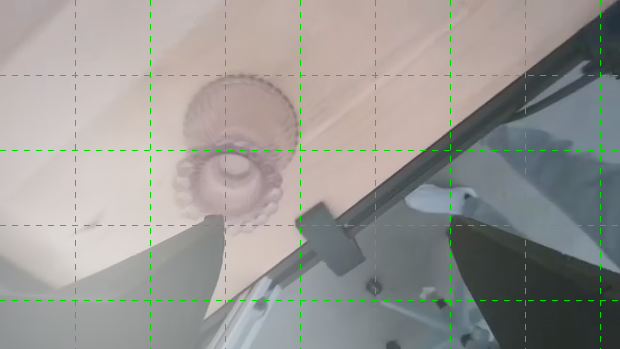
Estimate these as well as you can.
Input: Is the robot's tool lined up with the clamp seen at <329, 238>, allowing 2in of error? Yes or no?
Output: No.
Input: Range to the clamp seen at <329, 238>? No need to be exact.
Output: Roughly 9in.
